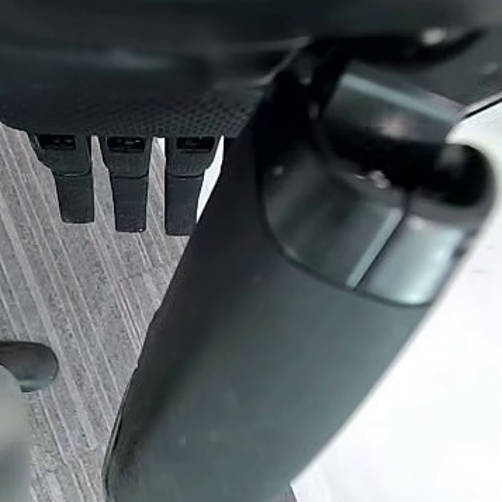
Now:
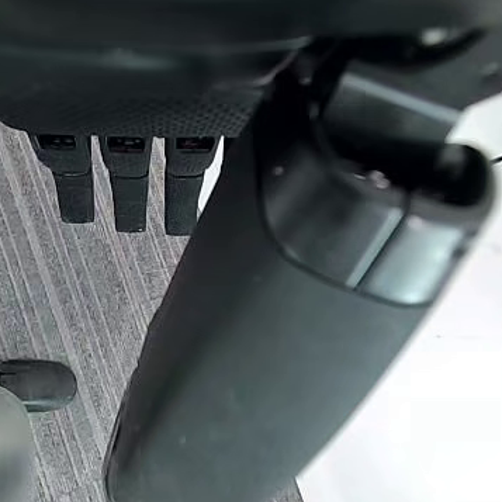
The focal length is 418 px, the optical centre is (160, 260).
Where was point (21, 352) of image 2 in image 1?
[1, 334]
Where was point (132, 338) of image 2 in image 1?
[114, 317]
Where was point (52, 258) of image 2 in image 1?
[28, 238]
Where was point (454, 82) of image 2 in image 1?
on the gripper
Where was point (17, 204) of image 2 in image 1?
out of view
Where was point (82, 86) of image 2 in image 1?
on the gripper
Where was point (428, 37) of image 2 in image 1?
on the gripper
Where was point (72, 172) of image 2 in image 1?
on the gripper
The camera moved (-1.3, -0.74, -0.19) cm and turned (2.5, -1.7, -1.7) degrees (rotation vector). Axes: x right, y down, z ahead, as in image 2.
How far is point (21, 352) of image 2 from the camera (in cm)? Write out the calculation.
Match in image 1: (1, 334)
Lens distortion: small
Corrected for the turn = (1, 334) rotated by (-2.5, 1.7, 1.7) degrees = (11, 347)
Shift in x = 11 − 21 = -10 px
Pixels from centre = 11 − 160 = -149 px
Depth = (focal length × move right − pixels from centre × move ahead) ÷ shift = (418 × (-1.3) − (-149) × (-0.19)) ÷ (-10) = (-543.4 − 28.31) ÷ (-10) = -571.71 ÷ (-10) = 57.2 cm
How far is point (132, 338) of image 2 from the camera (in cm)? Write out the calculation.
Match in image 1: (114, 317)
Lens distortion: small
Corrected for the turn = (114, 317) rotated by (-2.5, 1.7, 1.7) degrees = (124, 334)
Shift in x = 124 − 132 = -8 px, too small to triangulate
Depth ≈ 62.7 cm
